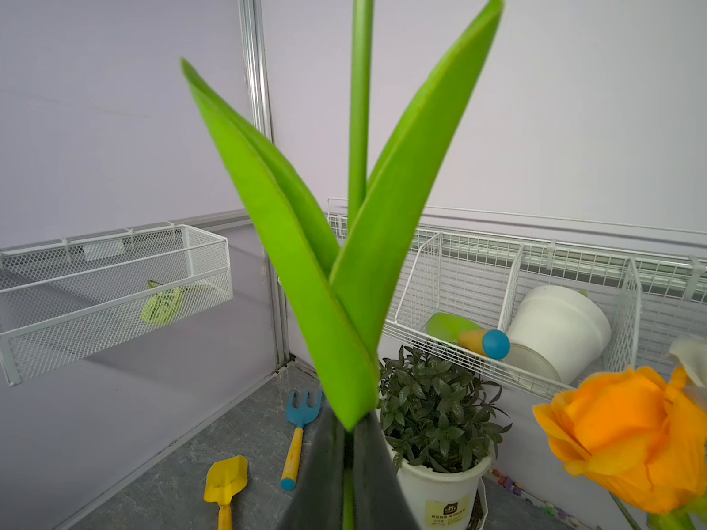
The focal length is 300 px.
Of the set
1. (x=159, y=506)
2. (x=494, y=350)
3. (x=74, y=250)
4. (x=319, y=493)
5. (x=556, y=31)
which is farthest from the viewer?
(x=159, y=506)

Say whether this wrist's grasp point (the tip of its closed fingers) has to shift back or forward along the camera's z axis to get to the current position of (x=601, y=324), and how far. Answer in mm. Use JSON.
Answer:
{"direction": "forward", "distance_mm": 228}

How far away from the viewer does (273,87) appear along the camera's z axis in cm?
62.4

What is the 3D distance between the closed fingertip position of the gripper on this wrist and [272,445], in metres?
0.58

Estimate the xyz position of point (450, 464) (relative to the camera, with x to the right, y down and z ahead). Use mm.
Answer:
(123, 237, 389)

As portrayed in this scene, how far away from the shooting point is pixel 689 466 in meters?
0.13

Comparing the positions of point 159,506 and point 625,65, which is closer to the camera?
point 625,65

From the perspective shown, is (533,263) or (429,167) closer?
(429,167)

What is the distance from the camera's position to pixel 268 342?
78.0 centimetres

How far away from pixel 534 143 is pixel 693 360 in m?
0.31

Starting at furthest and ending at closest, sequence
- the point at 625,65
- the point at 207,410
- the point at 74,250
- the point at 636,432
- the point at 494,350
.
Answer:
the point at 207,410, the point at 74,250, the point at 625,65, the point at 494,350, the point at 636,432

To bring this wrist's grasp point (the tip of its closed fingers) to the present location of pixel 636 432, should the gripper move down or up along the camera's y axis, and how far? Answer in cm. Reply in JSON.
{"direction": "down", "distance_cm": 2.4}

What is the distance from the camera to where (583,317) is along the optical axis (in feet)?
1.06

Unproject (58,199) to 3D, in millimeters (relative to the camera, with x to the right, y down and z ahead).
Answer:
(-433, -90, 419)

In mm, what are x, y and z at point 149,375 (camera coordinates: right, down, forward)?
(-389, 195, 556)

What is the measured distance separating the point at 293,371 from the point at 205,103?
785mm

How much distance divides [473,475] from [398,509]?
402 millimetres

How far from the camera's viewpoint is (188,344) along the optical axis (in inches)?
24.03

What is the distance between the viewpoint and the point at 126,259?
1.581 ft

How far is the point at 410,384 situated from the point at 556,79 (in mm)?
396

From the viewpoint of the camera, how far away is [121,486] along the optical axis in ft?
1.71

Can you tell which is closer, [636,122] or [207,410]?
[636,122]

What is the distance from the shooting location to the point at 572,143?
0.36m

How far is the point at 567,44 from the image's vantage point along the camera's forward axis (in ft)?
1.12

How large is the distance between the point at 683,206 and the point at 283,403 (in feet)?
2.32

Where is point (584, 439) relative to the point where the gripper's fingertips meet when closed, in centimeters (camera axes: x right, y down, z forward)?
(11.5, 3.1, 5.5)

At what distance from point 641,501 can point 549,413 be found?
0.04 metres
